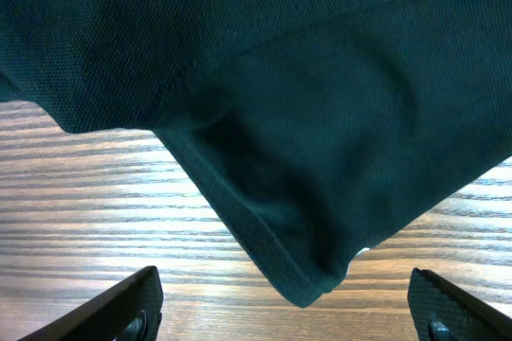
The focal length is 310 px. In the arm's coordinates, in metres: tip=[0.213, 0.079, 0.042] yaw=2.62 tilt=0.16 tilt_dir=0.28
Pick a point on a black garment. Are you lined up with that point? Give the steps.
Black garment: pixel (331, 108)
Where the gripper would land: (304, 190)
Gap right in the picture ≈ 0.009 m
Gap up in the picture ≈ 0.039 m
Picture right, in the arm's axes = (cos(yaw), sin(yaw)) = (cos(2.62), sin(2.62)) = (-0.867, 0.498)
Picture up, in the arm's axes = (-sin(yaw), cos(yaw)) = (-0.498, -0.867)
Move = gap right × picture right + gap up × picture up = 0.009 × (-0.867, 0.498) + 0.039 × (-0.498, -0.867) = (-0.027, -0.029) m
New position = tip + move = (0.213, 0.079) + (-0.027, -0.029) = (0.186, 0.050) m
Distance to move = √((-0.027)² + (-0.029)²) = 0.040 m
Lined up (within 0.02 m)? 0.040 ≥ 0.02, so no
